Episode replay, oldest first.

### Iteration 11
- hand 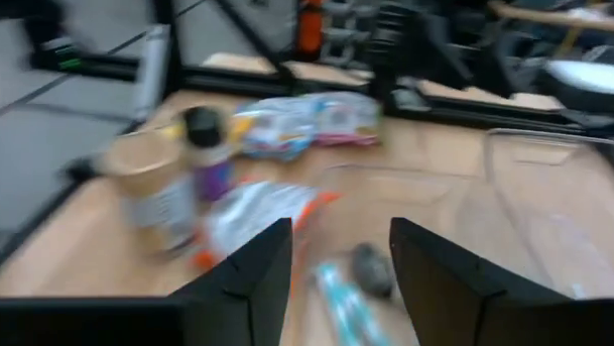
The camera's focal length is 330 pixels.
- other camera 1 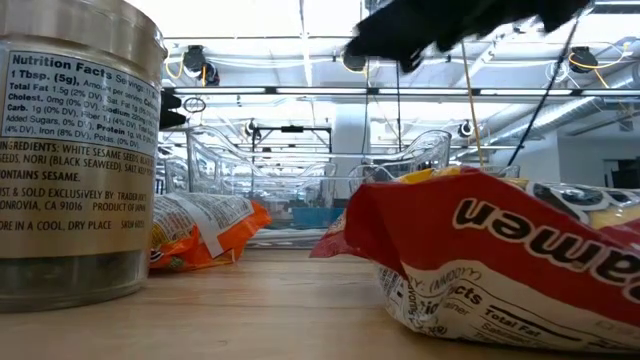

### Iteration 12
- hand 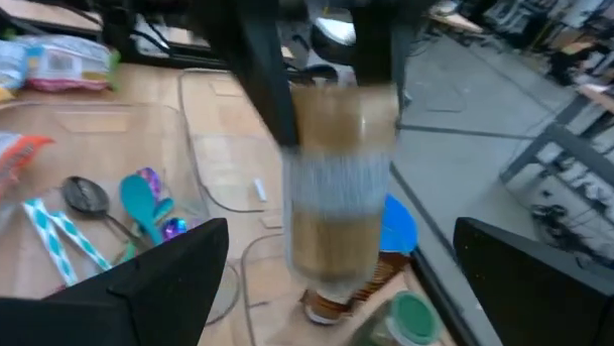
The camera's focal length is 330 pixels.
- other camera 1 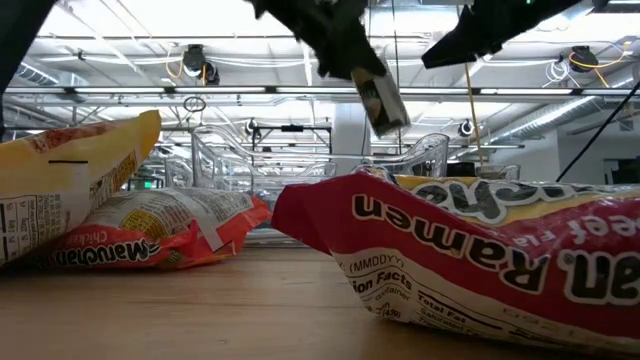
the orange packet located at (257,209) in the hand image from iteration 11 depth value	31.5 centimeters
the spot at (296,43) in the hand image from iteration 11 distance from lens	255.1 centimeters
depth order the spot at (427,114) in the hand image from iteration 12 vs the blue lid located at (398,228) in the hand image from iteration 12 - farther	The spot at (427,114) in the hand image from iteration 12
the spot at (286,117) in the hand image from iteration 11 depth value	45.2 centimeters
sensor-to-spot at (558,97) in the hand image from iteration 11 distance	159.4 centimeters
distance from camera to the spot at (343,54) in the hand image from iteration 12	189.8 centimeters
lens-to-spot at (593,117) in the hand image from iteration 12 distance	226.3 centimeters
